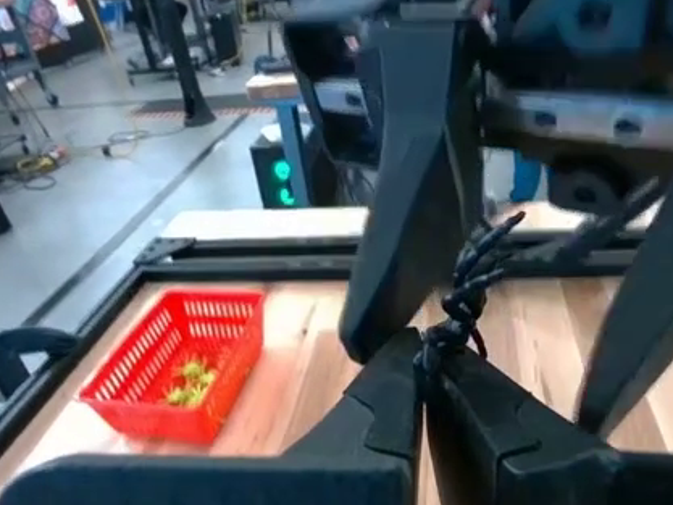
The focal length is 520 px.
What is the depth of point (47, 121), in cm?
459.9
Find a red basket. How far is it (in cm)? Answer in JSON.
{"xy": [200, 325], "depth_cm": 54.1}
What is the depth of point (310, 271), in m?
0.621
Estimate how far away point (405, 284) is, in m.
0.107
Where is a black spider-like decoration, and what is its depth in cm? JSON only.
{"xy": [447, 338], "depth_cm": 9.8}
